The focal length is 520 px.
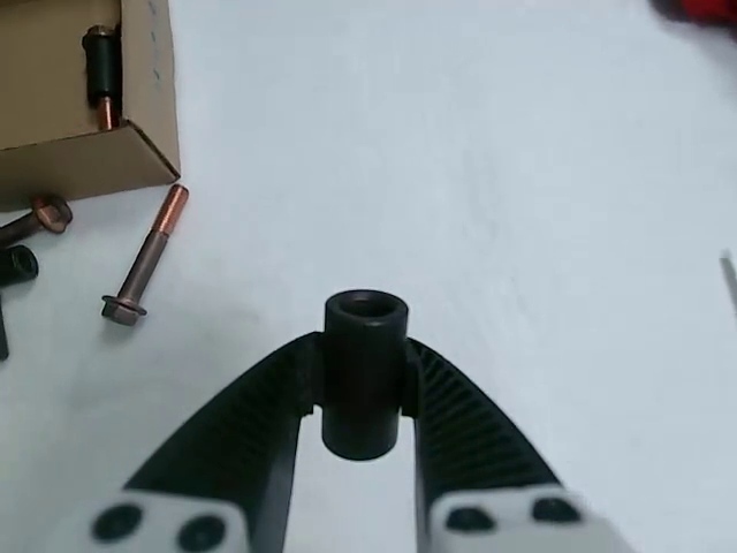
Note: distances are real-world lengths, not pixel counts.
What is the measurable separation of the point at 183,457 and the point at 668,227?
0.802 ft

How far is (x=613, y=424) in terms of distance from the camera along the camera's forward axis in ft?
0.740

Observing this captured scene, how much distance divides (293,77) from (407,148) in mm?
79

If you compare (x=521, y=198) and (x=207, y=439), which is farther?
(x=521, y=198)

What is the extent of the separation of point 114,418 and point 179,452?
173 millimetres

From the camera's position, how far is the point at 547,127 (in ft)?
0.894

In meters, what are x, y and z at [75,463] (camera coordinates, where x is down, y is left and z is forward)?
(0.083, 0.135, 0.232)

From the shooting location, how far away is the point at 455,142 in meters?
0.273

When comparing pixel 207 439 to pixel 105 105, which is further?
pixel 105 105

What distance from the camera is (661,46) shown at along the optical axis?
28.3 centimetres

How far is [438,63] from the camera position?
0.948 feet

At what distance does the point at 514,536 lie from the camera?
7.3 centimetres

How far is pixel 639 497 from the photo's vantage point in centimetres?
21.6

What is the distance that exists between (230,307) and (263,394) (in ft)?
0.489

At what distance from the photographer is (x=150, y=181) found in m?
0.271

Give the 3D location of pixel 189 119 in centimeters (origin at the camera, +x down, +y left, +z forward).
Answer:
(-8.7, 10.4, 28.7)

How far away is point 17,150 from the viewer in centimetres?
23.5

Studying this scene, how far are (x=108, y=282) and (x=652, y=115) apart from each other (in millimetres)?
290

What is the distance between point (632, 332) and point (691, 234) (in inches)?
2.31

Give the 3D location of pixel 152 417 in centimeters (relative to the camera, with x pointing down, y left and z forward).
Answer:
(6.4, 10.2, 23.6)

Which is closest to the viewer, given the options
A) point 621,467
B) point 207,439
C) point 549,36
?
point 207,439

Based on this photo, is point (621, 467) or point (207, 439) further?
point (621, 467)

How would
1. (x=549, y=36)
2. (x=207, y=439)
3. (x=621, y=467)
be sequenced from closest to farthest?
(x=207, y=439) < (x=621, y=467) < (x=549, y=36)
